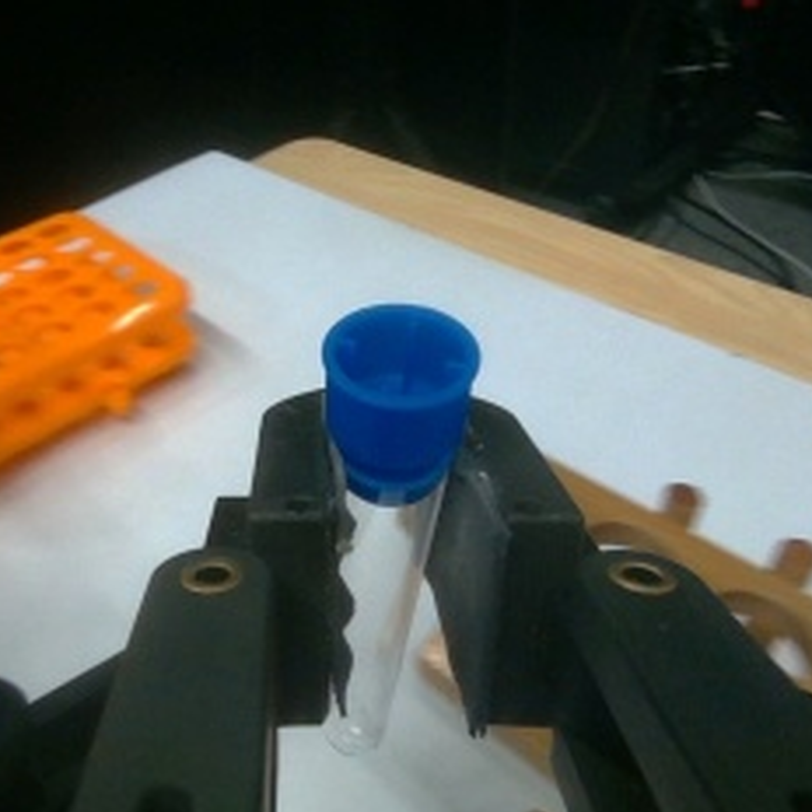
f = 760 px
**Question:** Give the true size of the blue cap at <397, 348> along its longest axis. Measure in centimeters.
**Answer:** 2.0 centimeters

